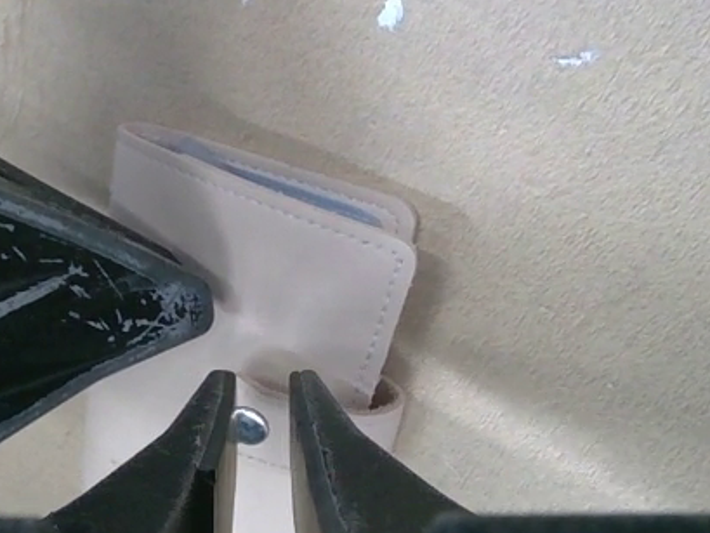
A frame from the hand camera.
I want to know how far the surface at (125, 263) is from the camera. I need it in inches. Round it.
The depth is 6 in.

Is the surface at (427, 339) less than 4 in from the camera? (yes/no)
No

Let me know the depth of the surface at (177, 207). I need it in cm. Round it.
I'd say 17 cm.

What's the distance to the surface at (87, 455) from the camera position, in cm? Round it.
Estimated at 22 cm.

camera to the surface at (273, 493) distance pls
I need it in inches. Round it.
Its depth is about 7 in.

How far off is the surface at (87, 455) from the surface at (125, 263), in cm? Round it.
Looks like 10 cm.

